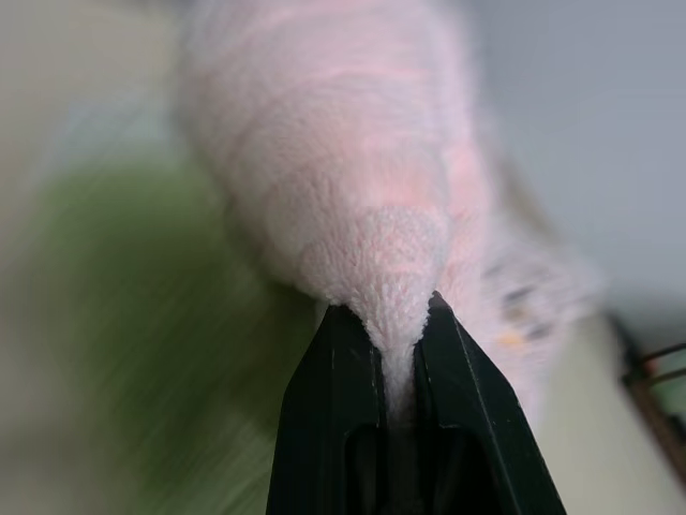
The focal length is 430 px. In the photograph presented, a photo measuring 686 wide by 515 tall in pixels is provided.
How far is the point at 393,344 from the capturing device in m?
0.068

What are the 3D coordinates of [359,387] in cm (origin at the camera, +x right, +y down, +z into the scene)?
(0.2, 1.9, 6.2)

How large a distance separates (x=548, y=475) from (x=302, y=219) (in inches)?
2.16

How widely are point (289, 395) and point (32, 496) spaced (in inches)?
2.86

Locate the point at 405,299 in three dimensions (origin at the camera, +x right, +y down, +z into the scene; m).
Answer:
(0.010, 0.007, 0.069)

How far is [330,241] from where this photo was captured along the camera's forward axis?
0.075 m

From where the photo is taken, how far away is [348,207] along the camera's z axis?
75 millimetres

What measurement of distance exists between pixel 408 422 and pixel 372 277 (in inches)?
0.94

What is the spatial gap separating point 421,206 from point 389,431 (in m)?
0.039

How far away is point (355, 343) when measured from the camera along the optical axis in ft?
0.222

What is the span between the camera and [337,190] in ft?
0.249

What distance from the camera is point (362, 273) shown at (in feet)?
0.234

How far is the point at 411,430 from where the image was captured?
0.219 ft

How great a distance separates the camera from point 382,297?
69 millimetres

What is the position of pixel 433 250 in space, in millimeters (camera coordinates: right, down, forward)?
(16, -2, 76)

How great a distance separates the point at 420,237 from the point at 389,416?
3.1 centimetres

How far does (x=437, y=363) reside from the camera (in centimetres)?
6.6
